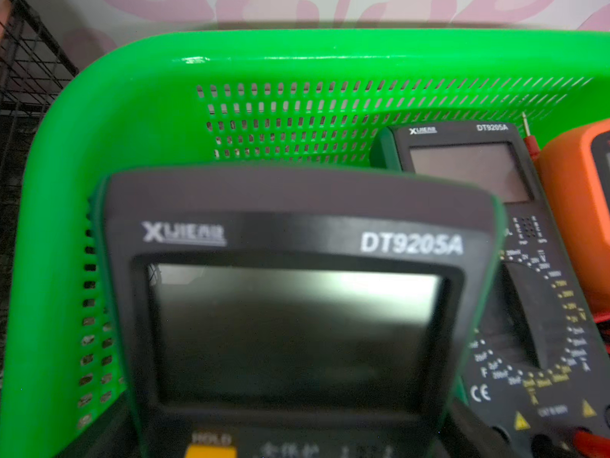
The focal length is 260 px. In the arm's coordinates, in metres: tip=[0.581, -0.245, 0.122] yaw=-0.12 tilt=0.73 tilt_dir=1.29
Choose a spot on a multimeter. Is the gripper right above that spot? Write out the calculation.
Multimeter: pixel (540, 382)
Going straight down, the gripper lands at: (284, 368)
Gap right in the picture ≈ 0.110 m
Gap up in the picture ≈ -0.007 m
Picture right, in the arm's axes = (cos(yaw), sin(yaw)) = (cos(-0.12), sin(-0.12)) = (0.993, -0.120)
Picture up, in the arm's axes = (-sin(yaw), cos(yaw)) = (0.120, 0.993)
Move = gap right · picture right + gap up · picture up = 0.110 · (0.993, -0.120) + (-0.007) · (0.120, 0.993) = (0.108, -0.020) m
New position = tip + move = (0.581, -0.245) + (0.108, -0.020) = (0.689, -0.265) m
Distance to move = √(0.108² + (-0.020)²) = 0.110 m
Lined up (within 0.02 m)? 0.110 ≥ 0.02, so no
